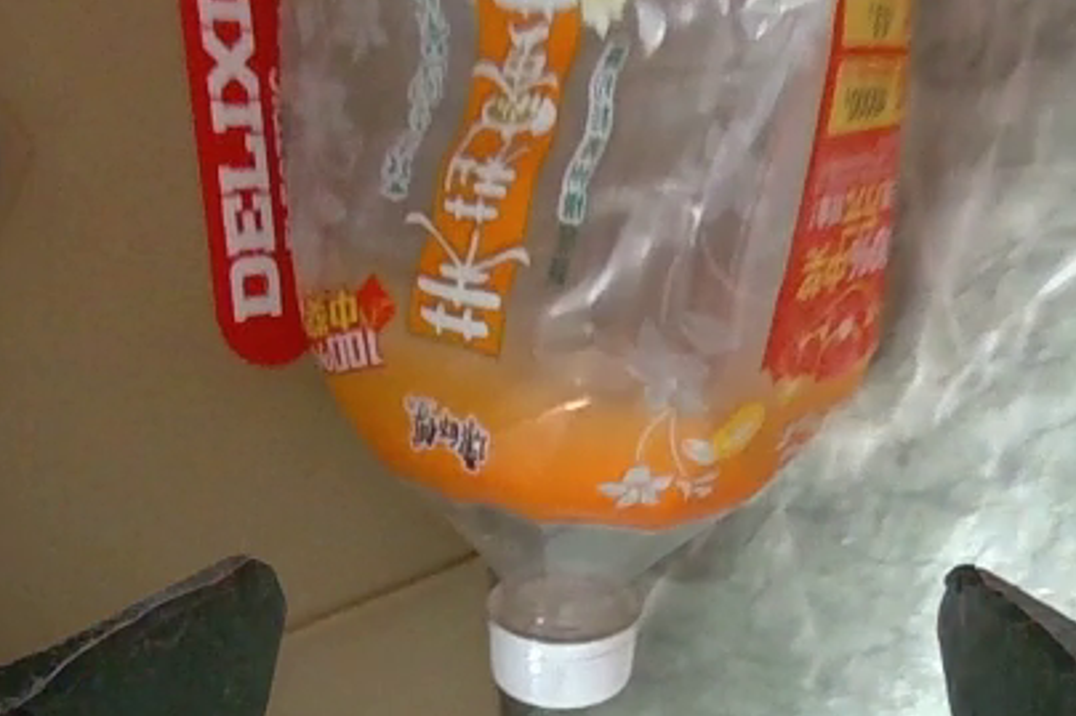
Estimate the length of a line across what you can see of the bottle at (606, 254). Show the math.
Physical span ≈ 10.8 cm
Edge pixels: (294, 254), (888, 254)
Span in pixels = 888 − 294 = 594 px
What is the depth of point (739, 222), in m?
0.166
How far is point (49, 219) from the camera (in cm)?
18.5
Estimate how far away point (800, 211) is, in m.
0.167
